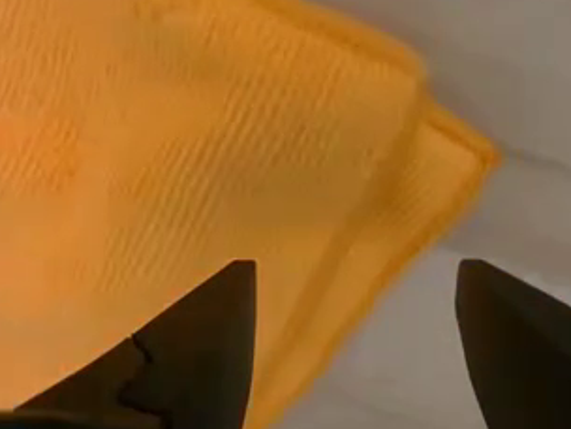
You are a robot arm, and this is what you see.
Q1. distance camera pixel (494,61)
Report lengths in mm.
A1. About 130mm from the camera.

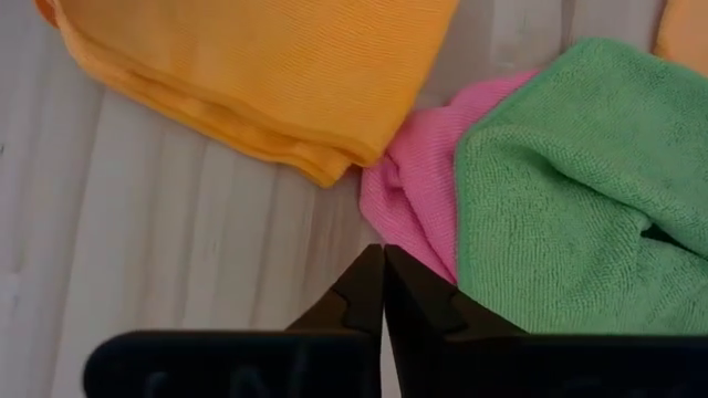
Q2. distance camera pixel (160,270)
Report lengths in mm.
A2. About 182mm from the camera.

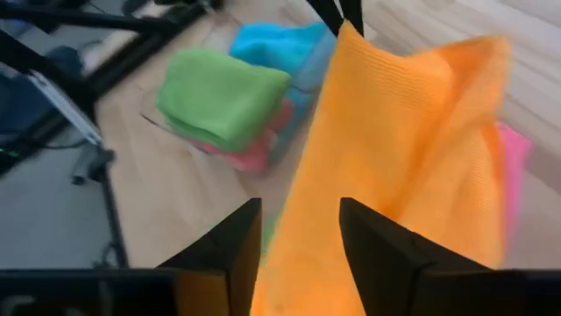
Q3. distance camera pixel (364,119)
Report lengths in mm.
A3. About 191mm from the camera.

